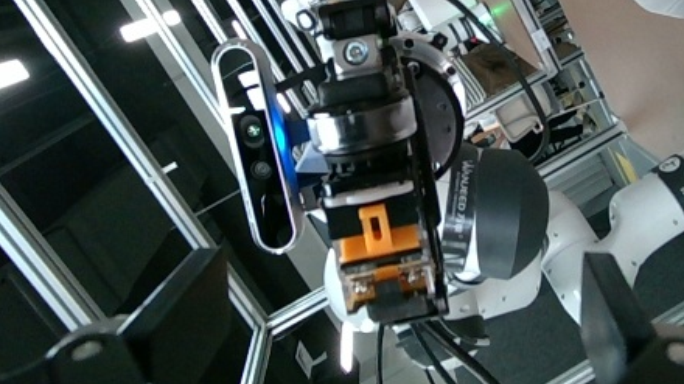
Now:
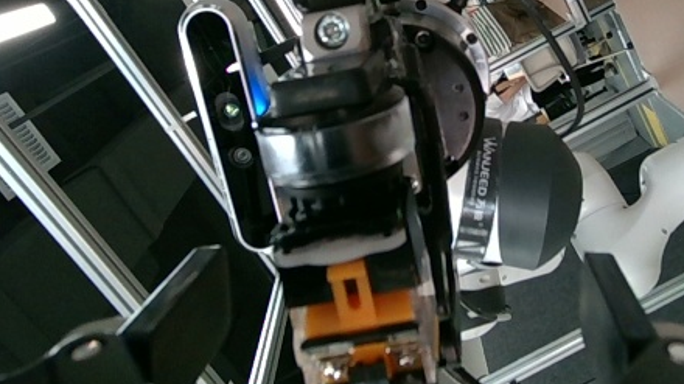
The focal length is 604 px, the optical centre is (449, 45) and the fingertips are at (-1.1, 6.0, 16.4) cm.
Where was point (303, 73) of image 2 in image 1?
[336, 79]
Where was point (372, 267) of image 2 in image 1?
[389, 207]
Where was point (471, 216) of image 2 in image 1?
[452, 230]
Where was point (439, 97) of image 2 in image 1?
[426, 113]
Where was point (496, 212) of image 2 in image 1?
[474, 225]
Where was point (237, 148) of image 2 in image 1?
[257, 162]
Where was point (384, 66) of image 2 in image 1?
[392, 78]
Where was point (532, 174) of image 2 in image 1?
[505, 189]
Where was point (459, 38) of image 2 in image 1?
[441, 69]
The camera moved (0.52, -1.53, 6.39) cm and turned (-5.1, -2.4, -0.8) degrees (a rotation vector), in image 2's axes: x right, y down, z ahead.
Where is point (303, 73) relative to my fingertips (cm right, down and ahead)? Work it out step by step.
Match in image 1: (336, 79)
Lens distortion: small
With the camera's turn undone = (336, 79) rotated by (5.1, 2.4, 0.8) degrees = (362, 24)
Parallax in x = 362 - 303 = 59 px
Pixels from centre = 362 - 449 = -87 px
Depth = (focal length * move right - pixels from centre * move ahead) / parallax = (604 * 0.52 - (-87) * 6.39) / 59 = (314.08 - (-555.93)) / 59 = 870.01 / 59 = 14.7 cm
Right of the camera = (x - centre x) * depth / focal length = (303 - 449) * 14.7 / 604 = -3.6 cm
Down from the camera = (y - centre y) * depth / focal length = (73 - 45) * 14.7 / 604 = 0.7 cm
From the fingertips = (right, down, depth) - fingertips = (-3.6, 0.7, 14.7) - (-1.1, 6.0, 16.4) = (-2.5, -5.3, -1.7) cm
Between the fingers? no
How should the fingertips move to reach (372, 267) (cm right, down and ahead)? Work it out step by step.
Match in image 1: (389, 207)
Lens distortion: small
With the camera's turn undone = (389, 207) rotated by (5.1, 2.4, 0.8) degrees = (414, 149)
Parallax in y = 149 - 267 = -118 px
Pixels from centre = 149 - 45 = 104 px
Depth = (focal length * move down - pixels from centre * move ahead) / parallax = (604 * (-1.53) - 104 * 6.39) / (-118) = (-924.12 - 664.56) / (-118) = -1588.68 / (-118) = 13.5 cm
Right of the camera = (x - centre x) * depth / focal length = (372 - 449) * 13.5 / 604 = -1.7 cm
Down from the camera = (y - centre y) * depth / focal length = (267 - 45) * 13.5 / 604 = 5.0 cm
From the fingertips = (right, down, depth) - fingertips = (-1.7, 5.0, 13.5) - (-1.1, 6.0, 16.4) = (-0.6, -1.0, -2.9) cm
Between the fingers? maybe
